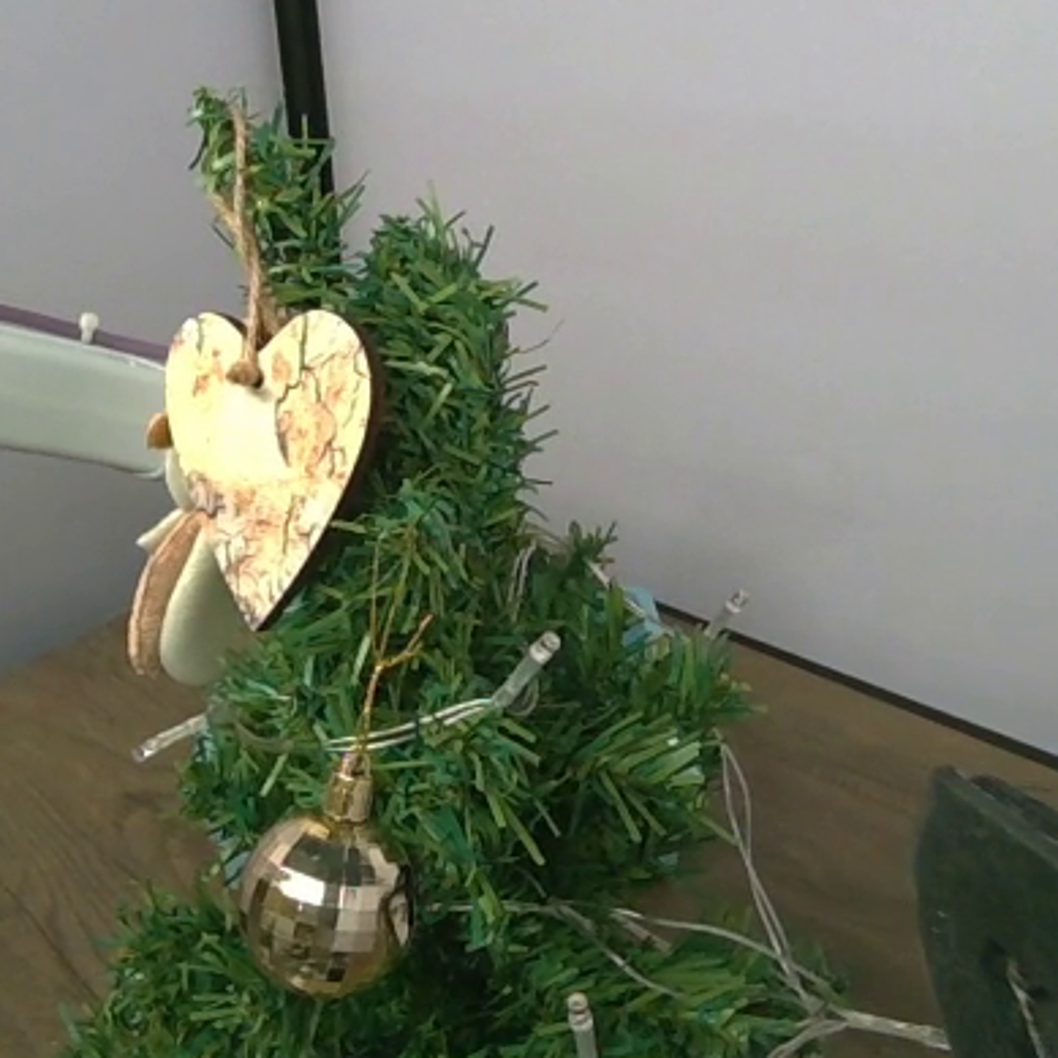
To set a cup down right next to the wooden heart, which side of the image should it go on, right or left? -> left
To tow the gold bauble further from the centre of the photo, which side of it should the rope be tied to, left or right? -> left
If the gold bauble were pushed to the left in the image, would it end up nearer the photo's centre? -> no
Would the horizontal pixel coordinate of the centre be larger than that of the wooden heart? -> yes
